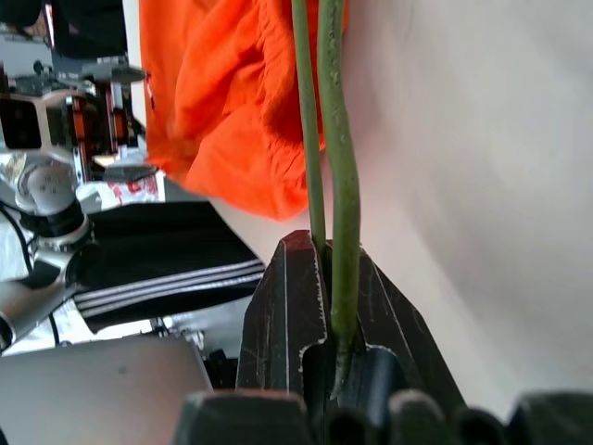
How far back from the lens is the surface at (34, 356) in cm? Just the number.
29.9
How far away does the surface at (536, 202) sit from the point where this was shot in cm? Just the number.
12.3
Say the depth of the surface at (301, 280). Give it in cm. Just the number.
6.7
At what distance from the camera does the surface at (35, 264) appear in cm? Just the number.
42.7
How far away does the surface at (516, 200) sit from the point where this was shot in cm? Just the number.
12.8
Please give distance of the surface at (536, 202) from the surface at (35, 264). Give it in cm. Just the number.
49.4
